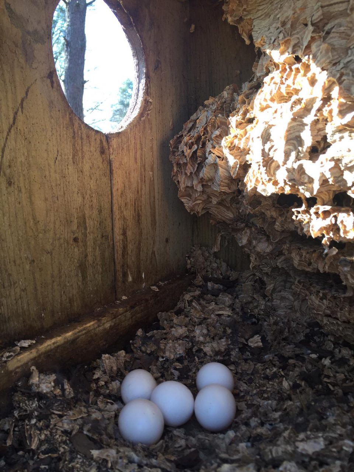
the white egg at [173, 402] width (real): 4.1 cm
